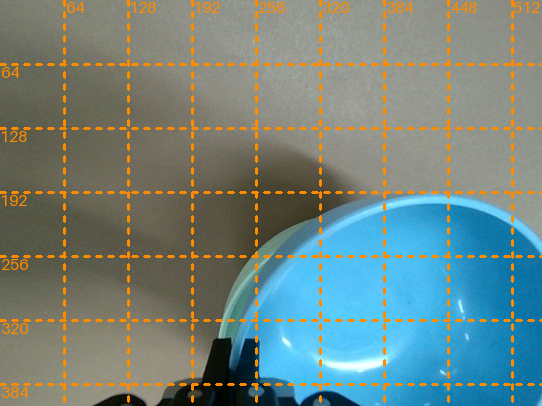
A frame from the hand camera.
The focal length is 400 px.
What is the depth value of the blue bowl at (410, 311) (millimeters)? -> 182 millimetres
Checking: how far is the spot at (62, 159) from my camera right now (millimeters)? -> 203 millimetres
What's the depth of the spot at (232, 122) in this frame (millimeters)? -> 213 millimetres
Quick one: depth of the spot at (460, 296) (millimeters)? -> 171 millimetres
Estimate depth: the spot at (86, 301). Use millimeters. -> 231 millimetres
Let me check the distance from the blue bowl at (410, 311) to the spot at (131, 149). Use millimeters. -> 161 millimetres
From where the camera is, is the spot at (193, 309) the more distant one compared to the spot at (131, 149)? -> yes
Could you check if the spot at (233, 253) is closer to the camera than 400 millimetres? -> yes
